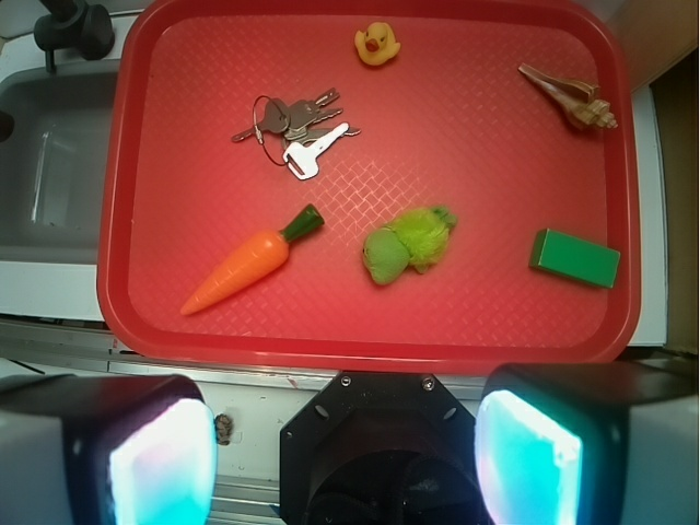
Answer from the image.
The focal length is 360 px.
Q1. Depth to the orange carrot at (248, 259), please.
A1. Roughly 25.6 cm

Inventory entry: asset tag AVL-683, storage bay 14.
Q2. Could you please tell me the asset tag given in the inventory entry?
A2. AVL-683

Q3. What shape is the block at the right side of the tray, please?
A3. A rectangular block

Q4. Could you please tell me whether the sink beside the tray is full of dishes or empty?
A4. It looks empty

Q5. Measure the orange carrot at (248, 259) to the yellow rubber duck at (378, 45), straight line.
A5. Roughly 18.8 cm

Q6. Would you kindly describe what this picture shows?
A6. A red tray beside a grey sink holds a toy carrot, a bunch of keys, a small yellow duck, a seashell, a fuzzy green toy and a green block, with parts of a gripper at the bottom edge.

